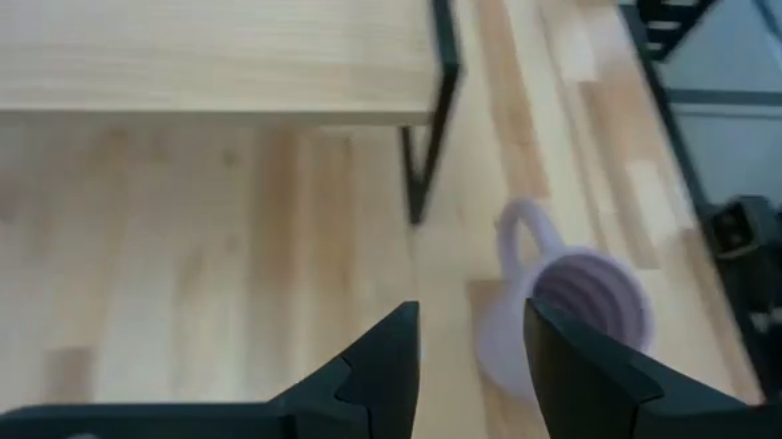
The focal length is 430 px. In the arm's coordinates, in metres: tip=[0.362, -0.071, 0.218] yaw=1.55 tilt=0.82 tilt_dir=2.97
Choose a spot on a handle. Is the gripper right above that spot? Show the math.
Handle: at (522, 212)
Going straight down, the gripper lands at: (397, 407)
Gap right in the picture ≈ 0.074 m
Gap up in the picture ≈ 0.116 m
Picture right, in the arm's axes = (cos(yaw), sin(yaw)) = (cos(1.55), sin(1.55)) = (0.021, 1.000)
Picture up, in the arm's axes = (-sin(yaw), cos(yaw)) = (-1.000, 0.021)
Move = gap right * picture right + gap up * picture up = 0.074 * (0.021, 1.000) + 0.116 * (-1.000, 0.021) = (-0.114, 0.076) m
Target = tip + move = (0.362, -0.071) + (-0.114, 0.076) = (0.248, 0.005) m
Length of the move = sqrt((-0.114)^2 + 0.076^2) = 0.137 m
Lined up (within 0.02 m)? 0.137 >= 0.02, so no
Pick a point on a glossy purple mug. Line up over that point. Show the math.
Glossy purple mug: at (576, 278)
Going straight down, the gripper lands at: (397, 407)
Gap right in the picture ≈ 0.103 m
Gap up in the picture ≈ 0.069 m
Picture right, in the arm's axes = (cos(yaw), sin(yaw)) = (cos(1.55), sin(1.55)) = (0.021, 1.000)
Picture up, in the arm's axes = (-sin(yaw), cos(yaw)) = (-1.000, 0.021)
Move = gap right * picture right + gap up * picture up = 0.103 * (0.021, 1.000) + 0.069 * (-1.000, 0.021) = (-0.067, 0.104) m
Target = tip + move = (0.362, -0.071) + (-0.067, 0.104) = (0.295, 0.033) m
Length of the move = sqrt((-0.067)^2 + 0.104^2) = 0.124 m
Lined up before the move (within 0.02 m)? 0.124 >= 0.02, so no
